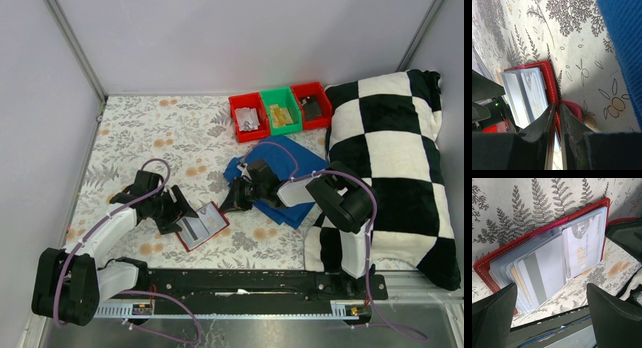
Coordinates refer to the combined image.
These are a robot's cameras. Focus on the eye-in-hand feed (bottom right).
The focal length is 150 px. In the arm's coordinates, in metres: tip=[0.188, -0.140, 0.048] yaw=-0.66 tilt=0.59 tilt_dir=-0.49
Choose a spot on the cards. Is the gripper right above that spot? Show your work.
Cards: pixel (545, 270)
Spot straight below the gripper: (542, 271)
Gap right in the image: about 0.004 m
Gap up in the image: about -0.001 m
Image right, in the arm's axes = (cos(yaw), sin(yaw)) = (cos(-0.66), sin(-0.66)) = (0.790, -0.613)
Image up, in the arm's axes = (-sin(yaw), cos(yaw)) = (0.613, 0.790)
Move = gap right * image right + gap up * image up = 0.004 * (0.790, -0.613) + (-0.001) * (0.613, 0.790) = (0.003, -0.003) m
Target = tip + move = (0.188, -0.140) + (0.003, -0.003) = (0.191, -0.143) m
Length of the move = sqrt(0.003^2 + (-0.003)^2) = 0.004 m
Lined up (within 0.02 m)? 0.004 < 0.02, so yes
